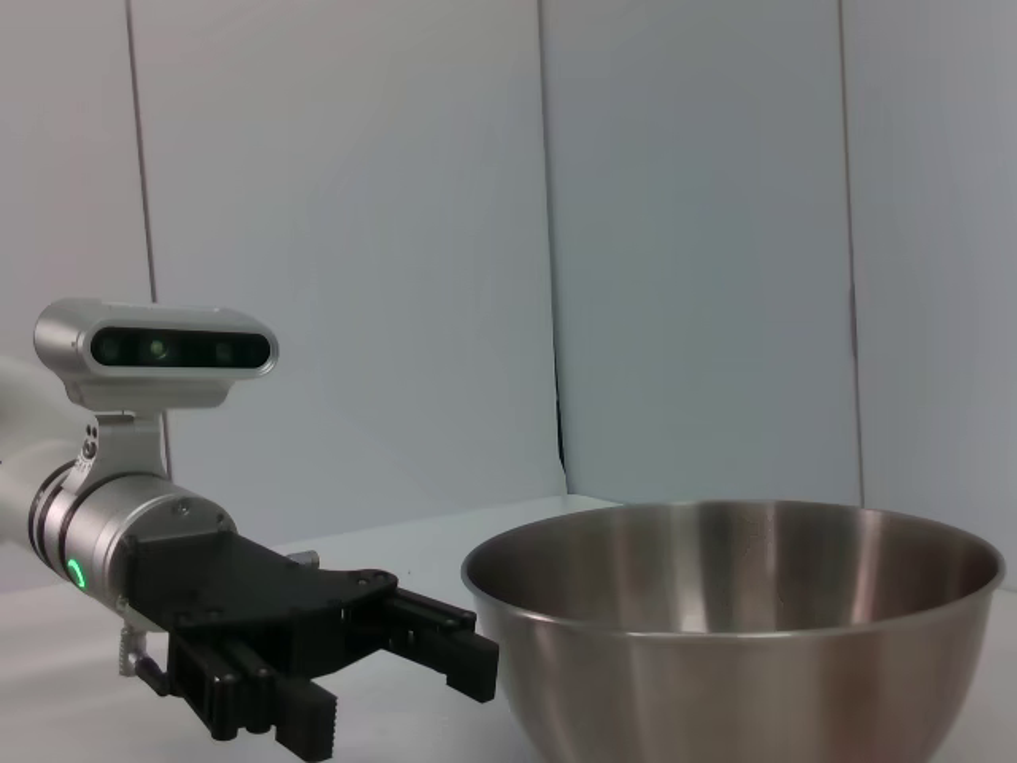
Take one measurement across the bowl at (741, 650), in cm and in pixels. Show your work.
True span ≈ 18.3 cm
Edge pixels: (487, 631), (984, 631)
Apparent span = 984 - 487 = 497 px
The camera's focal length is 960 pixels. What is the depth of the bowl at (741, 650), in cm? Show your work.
Distance from the camera = focal length · true span / apparent span = 960 · 18.3 / 497 = 35.3 cm
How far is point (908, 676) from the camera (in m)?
0.331
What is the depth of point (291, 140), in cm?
90.7
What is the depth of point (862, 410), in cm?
71.2
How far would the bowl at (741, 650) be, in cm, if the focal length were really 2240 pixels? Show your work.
Distance from the camera = focal length · true span / apparent span = 2240 · 18.3 / 497 = 82.5 cm
